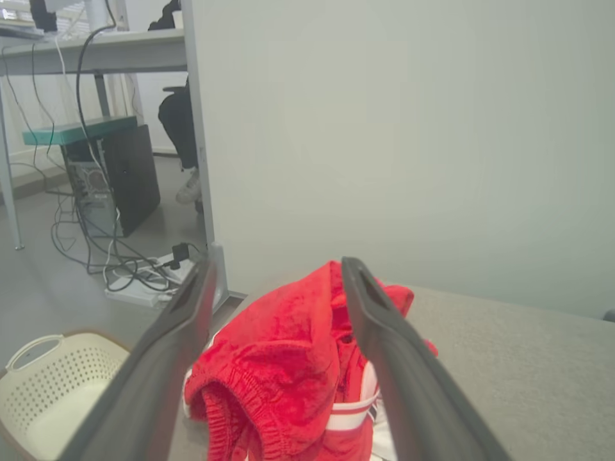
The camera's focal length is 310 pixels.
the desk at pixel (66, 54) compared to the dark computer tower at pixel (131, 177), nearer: the desk
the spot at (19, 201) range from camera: 188 cm
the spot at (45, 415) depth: 61 cm
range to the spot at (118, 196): 137 cm
